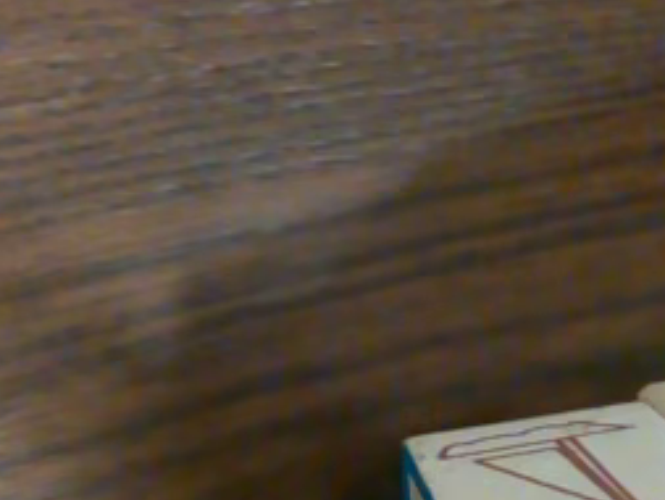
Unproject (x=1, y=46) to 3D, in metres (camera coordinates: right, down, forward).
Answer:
(-0.030, -0.018, 0.082)

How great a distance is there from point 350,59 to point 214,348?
1.34 inches

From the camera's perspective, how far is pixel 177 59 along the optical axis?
8.7cm

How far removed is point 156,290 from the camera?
0.090m

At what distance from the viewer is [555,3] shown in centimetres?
10.0

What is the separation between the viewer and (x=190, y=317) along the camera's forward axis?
91 millimetres

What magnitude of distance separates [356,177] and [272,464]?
3.4cm

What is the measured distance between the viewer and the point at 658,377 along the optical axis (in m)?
0.114

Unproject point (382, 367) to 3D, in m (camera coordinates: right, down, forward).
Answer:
(0.006, 0.014, 0.100)

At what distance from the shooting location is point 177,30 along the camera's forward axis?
8.6cm

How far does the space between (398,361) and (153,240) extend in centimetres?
3.1

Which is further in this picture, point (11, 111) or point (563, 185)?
point (563, 185)

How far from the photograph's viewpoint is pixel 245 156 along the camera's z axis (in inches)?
3.57

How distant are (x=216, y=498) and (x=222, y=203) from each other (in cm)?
3.3

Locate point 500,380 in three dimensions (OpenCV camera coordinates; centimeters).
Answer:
(2.1, 1.6, 10.5)

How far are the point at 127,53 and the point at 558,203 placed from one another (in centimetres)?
5.2

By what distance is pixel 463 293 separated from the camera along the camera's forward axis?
0.102m

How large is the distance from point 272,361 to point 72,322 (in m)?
0.021

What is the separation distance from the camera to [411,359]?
0.101 m
